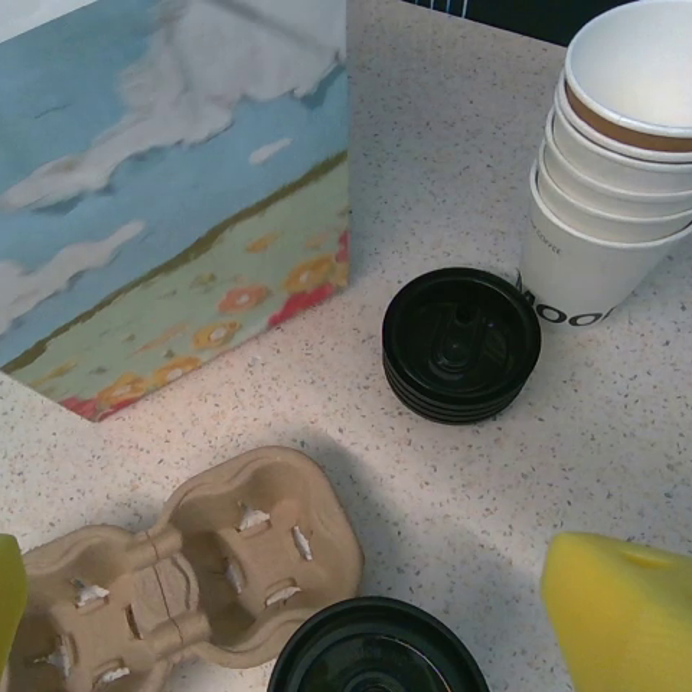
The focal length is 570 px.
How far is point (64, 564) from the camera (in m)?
0.319
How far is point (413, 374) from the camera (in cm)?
33.3
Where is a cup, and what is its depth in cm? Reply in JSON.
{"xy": [577, 274], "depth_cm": 31.6}
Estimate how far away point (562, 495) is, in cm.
33.1
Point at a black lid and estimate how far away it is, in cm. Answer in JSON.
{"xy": [365, 645], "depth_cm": 22.2}
